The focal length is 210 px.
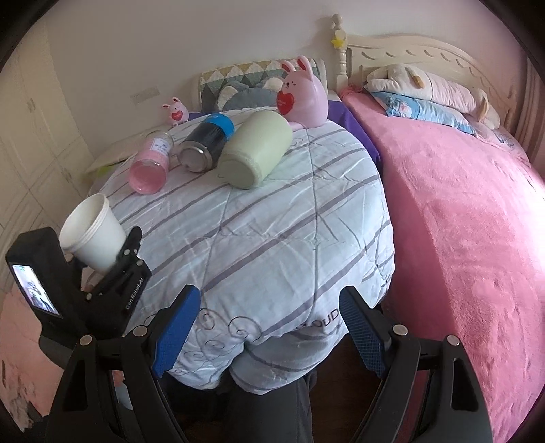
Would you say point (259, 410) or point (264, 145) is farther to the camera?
point (259, 410)

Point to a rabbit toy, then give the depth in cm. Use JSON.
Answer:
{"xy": [303, 95], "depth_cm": 32.0}

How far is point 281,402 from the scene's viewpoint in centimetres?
27.4

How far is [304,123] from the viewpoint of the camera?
1.188 ft

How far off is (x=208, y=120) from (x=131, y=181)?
167mm

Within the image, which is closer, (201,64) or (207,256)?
(207,256)

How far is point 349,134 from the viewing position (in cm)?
35.2

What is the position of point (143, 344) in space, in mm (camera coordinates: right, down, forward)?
(-49, 44, 64)

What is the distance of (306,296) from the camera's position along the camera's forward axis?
17.8 cm

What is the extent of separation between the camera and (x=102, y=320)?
118mm

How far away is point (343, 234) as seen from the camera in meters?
0.209

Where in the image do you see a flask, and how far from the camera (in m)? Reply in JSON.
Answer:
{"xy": [255, 150], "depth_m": 0.236}

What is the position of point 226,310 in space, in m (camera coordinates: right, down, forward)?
(-0.037, 0.067, 0.175)

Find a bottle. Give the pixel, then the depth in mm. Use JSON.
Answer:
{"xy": [150, 167], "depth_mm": 273}

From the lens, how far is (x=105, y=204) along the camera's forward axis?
155 mm

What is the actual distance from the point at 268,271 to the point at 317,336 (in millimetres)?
88

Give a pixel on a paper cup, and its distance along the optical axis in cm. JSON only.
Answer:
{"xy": [92, 232], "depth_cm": 13.7}

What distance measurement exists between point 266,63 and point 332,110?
0.511 m

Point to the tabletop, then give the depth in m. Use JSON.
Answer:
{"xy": [273, 232], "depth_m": 0.217}

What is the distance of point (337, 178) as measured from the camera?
0.262m

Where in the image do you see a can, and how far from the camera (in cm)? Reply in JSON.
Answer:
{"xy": [206, 143], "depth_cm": 28.7}

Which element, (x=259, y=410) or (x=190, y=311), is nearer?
(x=190, y=311)

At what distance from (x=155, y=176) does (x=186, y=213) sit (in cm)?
9.8
